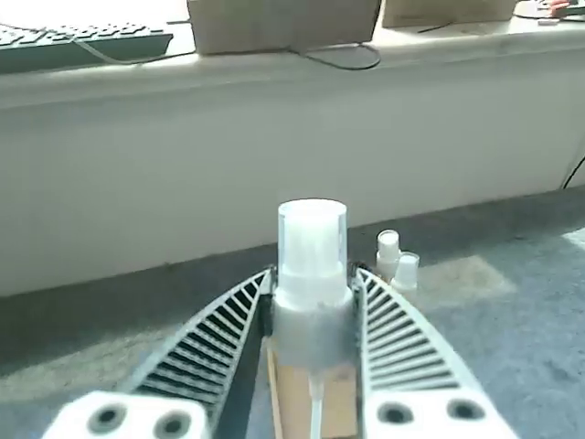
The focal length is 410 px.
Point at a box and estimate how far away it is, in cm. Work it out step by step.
Pixel: (228, 26)
Edge pixels: (192, 27), (373, 27)
Size in the image = 373 − 192 = 181 px
Actual size ≈ 18.8 cm
Depth = focal length × actual size / size in the image = 410 × 18.8 / 181 = 42.6 cm
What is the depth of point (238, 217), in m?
0.568
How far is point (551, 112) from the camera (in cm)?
61.8
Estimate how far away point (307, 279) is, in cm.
12.0
